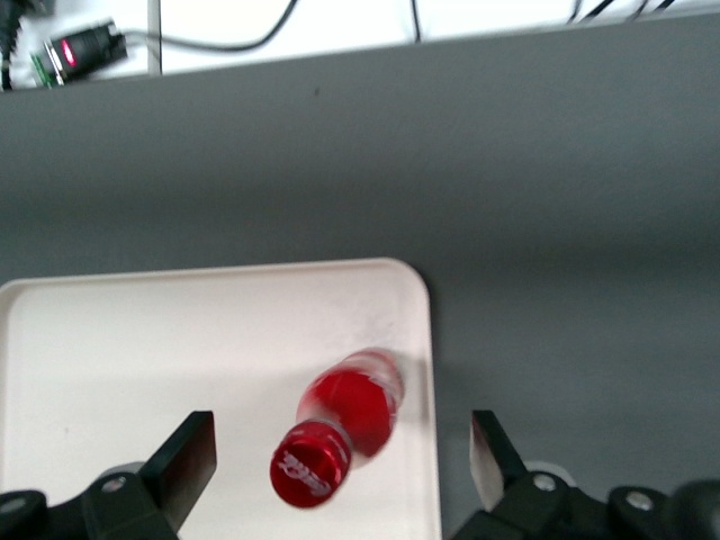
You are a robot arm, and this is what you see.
Operator: what sideways move puts the gripper in line with the tray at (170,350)?
Robot: 6.0 inches to the left.
Operator: Along the viewing direction, how far away is the bottle?
Robot: 6.7 inches.
Operator: Do the fingers need to come up or go down in the wrist cam's view to aim at the bottle?
Robot: Down.
Operator: what is distance of the tray to the camera
Robot: 14.1 inches.
